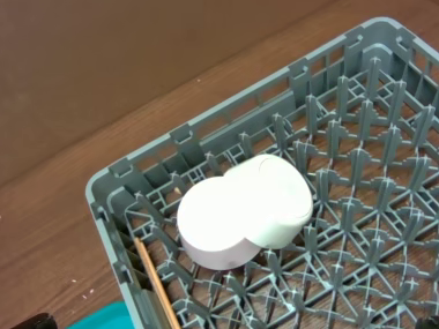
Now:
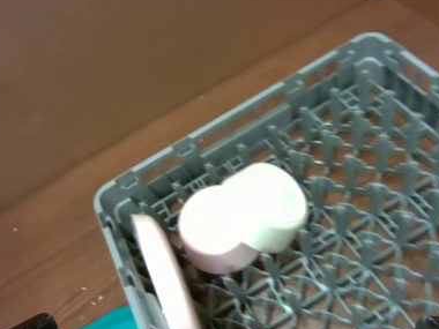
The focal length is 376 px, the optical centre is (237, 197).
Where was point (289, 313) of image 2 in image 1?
[292, 311]
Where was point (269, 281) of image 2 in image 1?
[271, 277]
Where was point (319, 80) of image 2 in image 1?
[325, 66]
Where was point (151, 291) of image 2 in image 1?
[147, 287]
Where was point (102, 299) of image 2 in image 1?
[93, 292]
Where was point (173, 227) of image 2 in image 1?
[170, 219]
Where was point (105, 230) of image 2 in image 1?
[98, 222]
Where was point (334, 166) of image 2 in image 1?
[339, 158]
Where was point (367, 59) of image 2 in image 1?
[376, 45]
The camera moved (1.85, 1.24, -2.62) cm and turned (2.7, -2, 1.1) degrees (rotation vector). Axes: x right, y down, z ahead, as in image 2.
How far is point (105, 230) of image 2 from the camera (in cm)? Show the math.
In image 1: (98, 222)
Lens distortion: small
With the camera's turn undone = (98, 222) rotated by (-2.7, 2, -1.1) degrees = (113, 242)
Shift in y = 242 - 230 = 12 px
Pixels from centre = 242 - 197 = 45 px
Depth = (focal length * move down - pixels from centre * move ahead) / shift = (376 * 1.24 - 45 * (-2.62)) / 12 = (466.24 - (-117.9)) / 12 = 584.14 / 12 = 48.7 cm
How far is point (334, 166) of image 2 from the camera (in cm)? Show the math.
In image 1: (339, 158)
Lens distortion: small
With the camera's turn undone = (339, 158) rotated by (-2.7, 2, -1.1) degrees = (352, 173)
Shift in x = 352 - 334 = 18 px
Pixels from centre = 352 - 237 = 115 px
Depth = (focal length * move right - pixels from centre * move ahead) / shift = (376 * 1.85 - 115 * (-2.62)) / 18 = (695.6 - (-301.3)) / 18 = 996.9 / 18 = 55.4 cm
